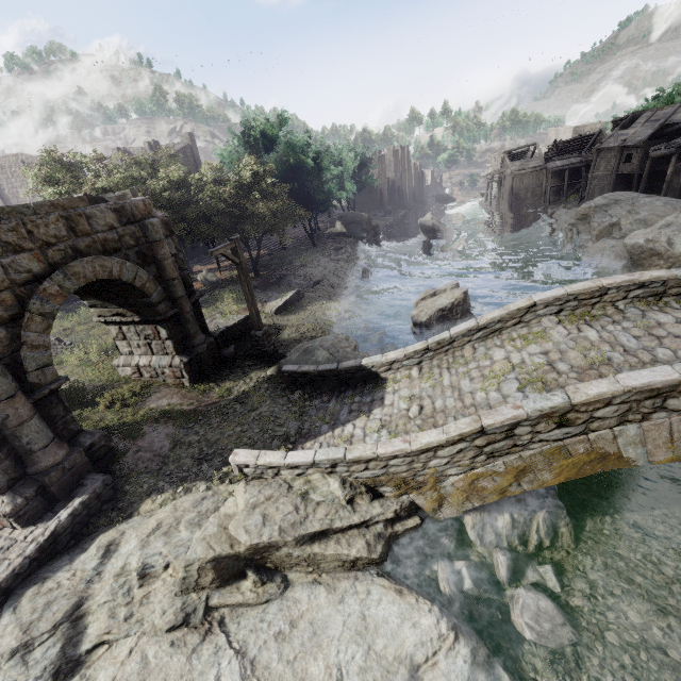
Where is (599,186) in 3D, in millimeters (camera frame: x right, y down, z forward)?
(31531, -18712, 41438)

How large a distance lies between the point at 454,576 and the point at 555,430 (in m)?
3.59

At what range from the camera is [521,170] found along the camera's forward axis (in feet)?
181

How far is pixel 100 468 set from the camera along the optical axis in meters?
8.78

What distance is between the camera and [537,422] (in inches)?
233

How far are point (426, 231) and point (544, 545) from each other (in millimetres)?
40009

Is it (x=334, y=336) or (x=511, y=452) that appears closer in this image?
(x=511, y=452)

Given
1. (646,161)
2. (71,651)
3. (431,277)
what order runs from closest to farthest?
(71,651)
(431,277)
(646,161)

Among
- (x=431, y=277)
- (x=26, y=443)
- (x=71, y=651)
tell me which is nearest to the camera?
(x=71, y=651)

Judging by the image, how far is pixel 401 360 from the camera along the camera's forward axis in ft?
33.3

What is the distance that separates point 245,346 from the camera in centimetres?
1505

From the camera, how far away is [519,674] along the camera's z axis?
5.89 meters

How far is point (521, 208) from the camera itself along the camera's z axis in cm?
5841

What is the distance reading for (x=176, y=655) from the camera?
5.55 m

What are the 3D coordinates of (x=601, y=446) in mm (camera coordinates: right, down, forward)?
(4489, 1819, 5852)

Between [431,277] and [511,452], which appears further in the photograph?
[431,277]

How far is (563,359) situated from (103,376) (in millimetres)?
14576

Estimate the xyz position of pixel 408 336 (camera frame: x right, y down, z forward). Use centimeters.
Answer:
(366, -20, 1842)

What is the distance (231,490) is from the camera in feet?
26.1

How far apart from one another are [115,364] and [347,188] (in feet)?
155

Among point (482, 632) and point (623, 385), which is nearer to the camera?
point (623, 385)

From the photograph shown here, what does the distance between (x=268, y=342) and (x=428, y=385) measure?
7031mm

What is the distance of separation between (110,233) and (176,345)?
396 cm
